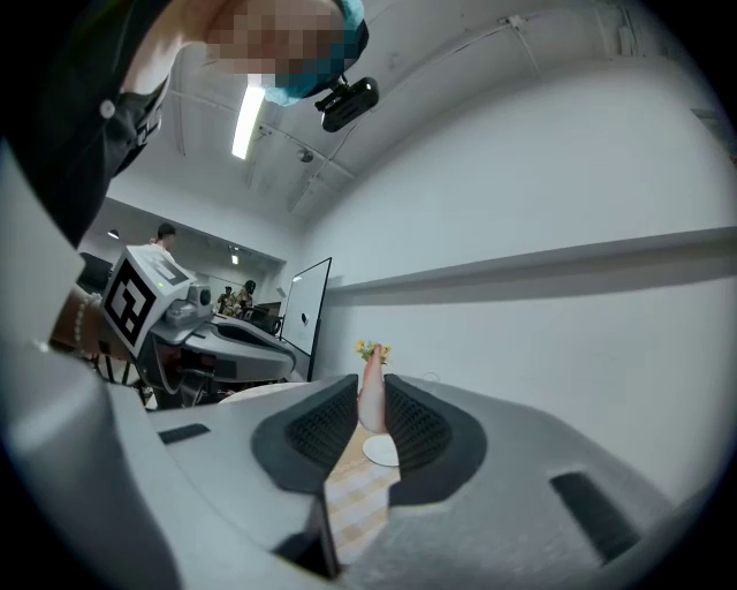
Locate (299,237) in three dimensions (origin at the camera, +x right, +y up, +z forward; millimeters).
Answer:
(-1445, 1109, 3389)

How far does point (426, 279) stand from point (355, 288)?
0.75 meters

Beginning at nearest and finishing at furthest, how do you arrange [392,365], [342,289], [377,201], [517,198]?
[517,198] → [392,365] → [377,201] → [342,289]

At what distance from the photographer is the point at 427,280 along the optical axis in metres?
1.10

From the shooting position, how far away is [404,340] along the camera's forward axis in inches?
44.30

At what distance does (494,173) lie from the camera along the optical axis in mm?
724

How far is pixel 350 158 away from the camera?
6.319ft

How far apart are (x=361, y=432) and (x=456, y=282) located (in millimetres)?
882

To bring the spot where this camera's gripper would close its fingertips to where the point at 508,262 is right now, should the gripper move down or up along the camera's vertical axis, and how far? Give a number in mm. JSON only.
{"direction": "up", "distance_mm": 186}

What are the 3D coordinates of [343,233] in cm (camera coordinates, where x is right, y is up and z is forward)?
(-29.6, 66.5, 192.6)

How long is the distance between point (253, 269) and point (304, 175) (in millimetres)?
4504

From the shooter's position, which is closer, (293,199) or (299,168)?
(299,168)

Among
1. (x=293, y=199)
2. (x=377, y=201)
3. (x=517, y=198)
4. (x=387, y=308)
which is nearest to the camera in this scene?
(x=517, y=198)

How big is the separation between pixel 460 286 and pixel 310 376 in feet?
4.37

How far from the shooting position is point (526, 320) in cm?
61.8

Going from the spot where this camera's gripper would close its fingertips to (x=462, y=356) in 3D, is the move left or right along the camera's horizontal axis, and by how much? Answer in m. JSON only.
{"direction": "right", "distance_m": 0.491}

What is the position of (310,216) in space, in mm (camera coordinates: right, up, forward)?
(-1241, 1578, 3377)

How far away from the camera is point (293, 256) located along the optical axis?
327.9 centimetres

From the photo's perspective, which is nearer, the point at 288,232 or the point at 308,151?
the point at 308,151

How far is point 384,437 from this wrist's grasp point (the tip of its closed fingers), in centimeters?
59.7

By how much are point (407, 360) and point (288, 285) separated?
111.05 inches

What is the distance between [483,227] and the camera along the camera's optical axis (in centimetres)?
74.0

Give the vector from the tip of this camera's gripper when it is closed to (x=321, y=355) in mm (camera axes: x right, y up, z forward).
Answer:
(-549, -697, 1814)

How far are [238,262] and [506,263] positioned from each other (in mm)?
6936

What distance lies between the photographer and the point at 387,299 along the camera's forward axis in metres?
1.35

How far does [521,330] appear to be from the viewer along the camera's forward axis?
0.63m

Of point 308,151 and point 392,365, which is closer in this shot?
point 392,365
